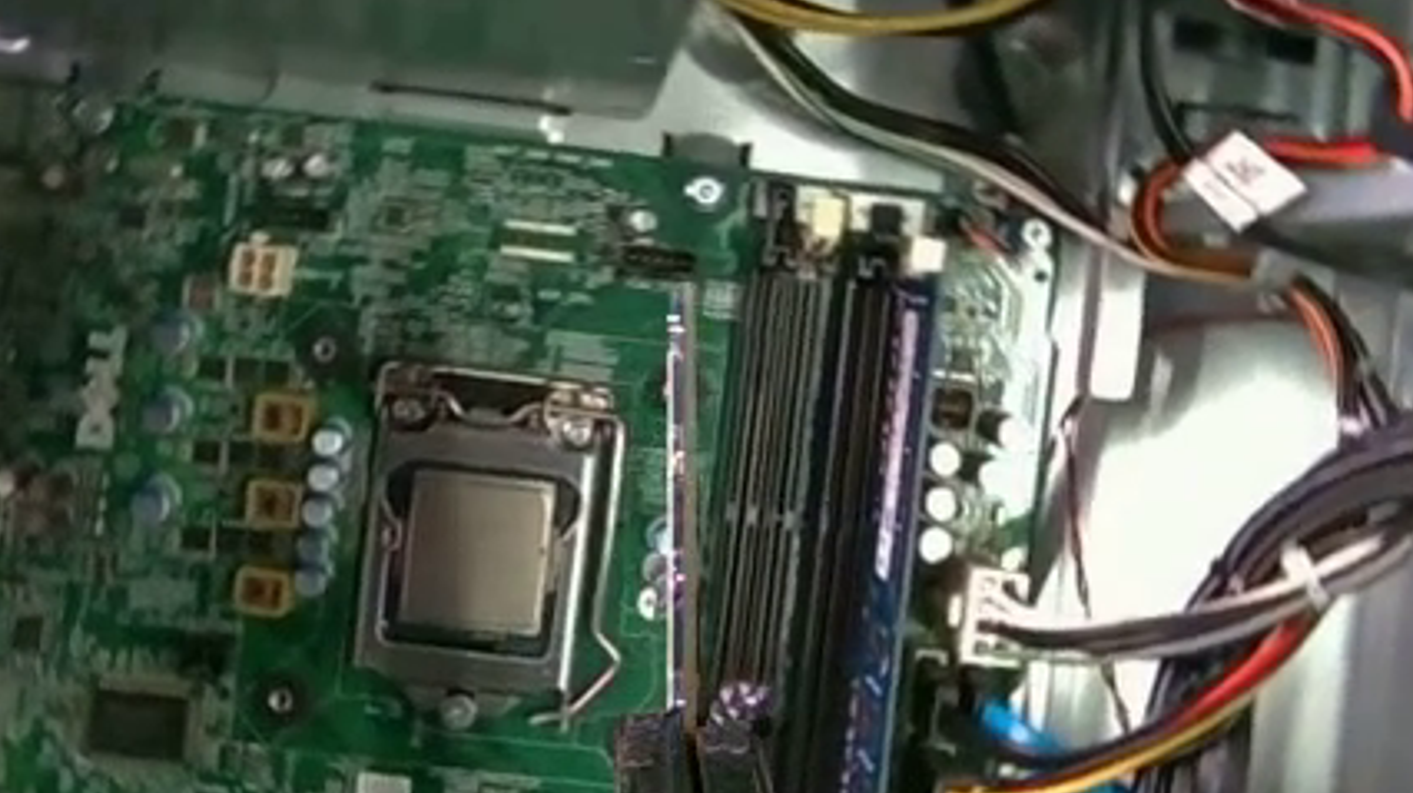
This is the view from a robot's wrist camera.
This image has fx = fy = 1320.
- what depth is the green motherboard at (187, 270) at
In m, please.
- 0.280 m.
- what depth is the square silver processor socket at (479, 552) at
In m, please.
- 0.275 m.
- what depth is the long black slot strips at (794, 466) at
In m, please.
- 0.278 m.
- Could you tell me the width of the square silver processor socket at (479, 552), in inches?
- Maybe 1.3 in.
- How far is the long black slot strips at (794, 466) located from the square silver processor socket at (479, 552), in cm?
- Estimated: 6.9 cm.
